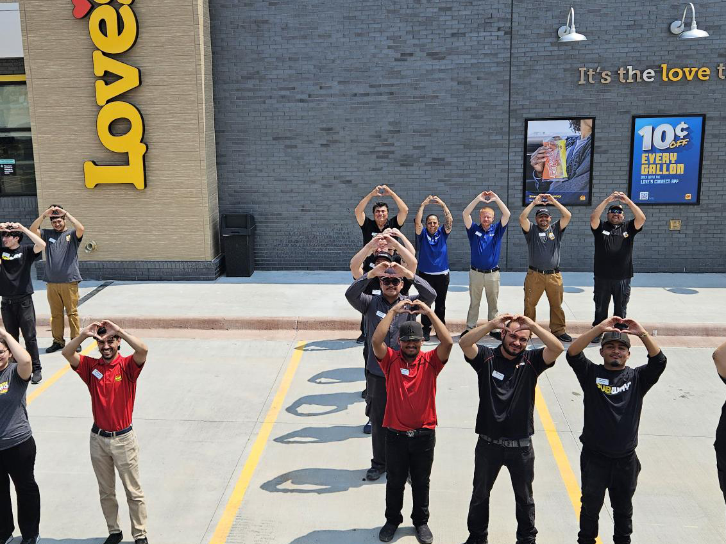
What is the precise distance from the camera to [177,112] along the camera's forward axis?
1495cm

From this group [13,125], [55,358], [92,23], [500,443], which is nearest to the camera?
[500,443]

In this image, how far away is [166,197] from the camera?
50.2 ft

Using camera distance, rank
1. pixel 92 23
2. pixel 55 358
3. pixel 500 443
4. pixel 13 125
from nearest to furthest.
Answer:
pixel 500 443 < pixel 55 358 < pixel 92 23 < pixel 13 125

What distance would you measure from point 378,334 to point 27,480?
3069 mm

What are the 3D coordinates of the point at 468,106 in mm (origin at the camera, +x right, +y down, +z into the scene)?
(1947, -3117, 15576)

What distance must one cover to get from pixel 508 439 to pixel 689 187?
1095 cm

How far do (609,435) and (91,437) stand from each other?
391cm

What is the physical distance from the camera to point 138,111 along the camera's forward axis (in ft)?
48.9

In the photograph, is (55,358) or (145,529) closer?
(145,529)

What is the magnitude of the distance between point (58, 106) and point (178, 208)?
3.00 metres

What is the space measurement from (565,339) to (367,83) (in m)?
6.32

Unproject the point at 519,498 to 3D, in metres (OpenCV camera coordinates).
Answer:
(1.19, 1.75, 6.59)

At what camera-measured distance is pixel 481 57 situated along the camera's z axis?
15404 mm

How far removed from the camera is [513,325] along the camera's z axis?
633cm

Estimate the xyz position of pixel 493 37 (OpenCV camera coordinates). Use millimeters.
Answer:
(2373, -4325, 15309)

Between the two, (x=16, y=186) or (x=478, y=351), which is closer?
(x=478, y=351)

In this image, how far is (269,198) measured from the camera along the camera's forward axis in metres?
16.2

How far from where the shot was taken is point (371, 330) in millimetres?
8043

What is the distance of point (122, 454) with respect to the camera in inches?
249

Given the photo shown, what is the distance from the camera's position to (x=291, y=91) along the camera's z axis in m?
15.7

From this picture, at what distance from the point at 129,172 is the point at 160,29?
2.70 metres
